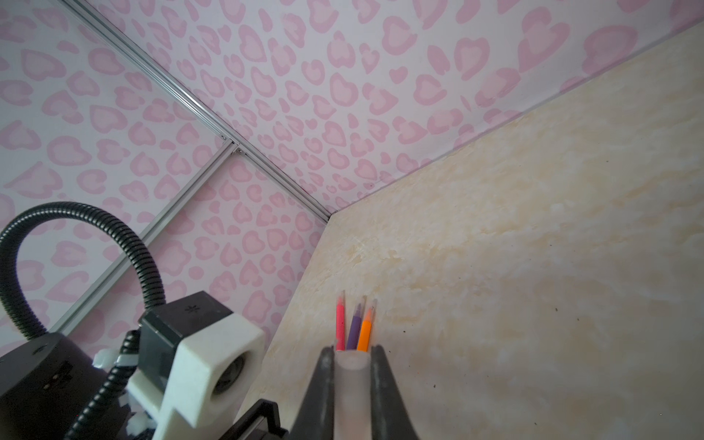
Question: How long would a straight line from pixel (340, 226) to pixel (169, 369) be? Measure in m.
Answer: 0.668 m

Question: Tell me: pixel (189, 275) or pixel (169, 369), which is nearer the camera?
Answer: pixel (169, 369)

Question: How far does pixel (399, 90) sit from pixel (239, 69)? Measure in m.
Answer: 0.417 m

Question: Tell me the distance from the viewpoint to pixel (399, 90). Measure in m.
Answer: 0.519 m

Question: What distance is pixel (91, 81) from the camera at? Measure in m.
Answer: 0.633 m

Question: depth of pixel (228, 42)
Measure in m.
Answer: 0.588 m

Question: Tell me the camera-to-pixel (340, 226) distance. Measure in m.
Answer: 0.768 m

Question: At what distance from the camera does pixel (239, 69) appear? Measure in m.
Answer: 0.632 m

